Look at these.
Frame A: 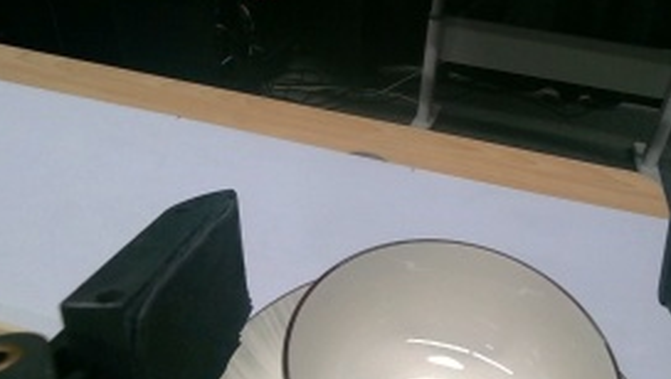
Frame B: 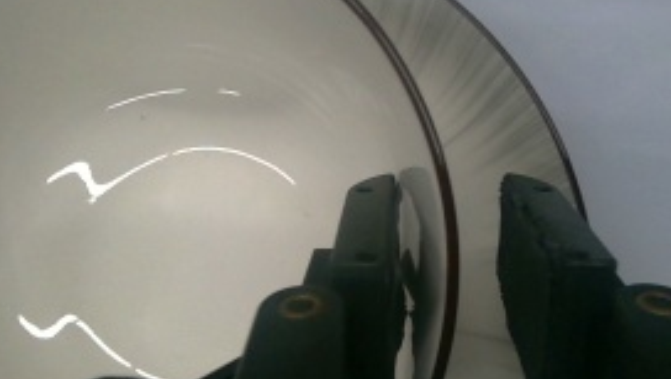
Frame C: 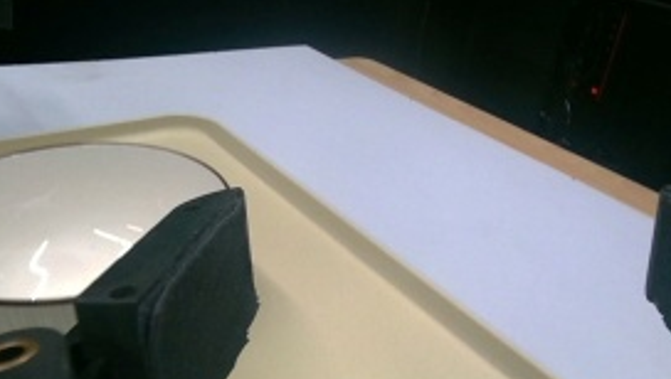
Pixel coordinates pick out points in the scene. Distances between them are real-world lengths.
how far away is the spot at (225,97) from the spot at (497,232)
around 290 mm

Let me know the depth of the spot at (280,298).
around 279 mm

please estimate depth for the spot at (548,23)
around 1469 mm

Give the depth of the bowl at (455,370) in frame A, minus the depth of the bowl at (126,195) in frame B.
74 mm

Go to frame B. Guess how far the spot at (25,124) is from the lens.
around 155 mm

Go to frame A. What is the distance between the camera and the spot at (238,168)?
around 402 mm

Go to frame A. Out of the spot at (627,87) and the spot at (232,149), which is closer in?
the spot at (232,149)

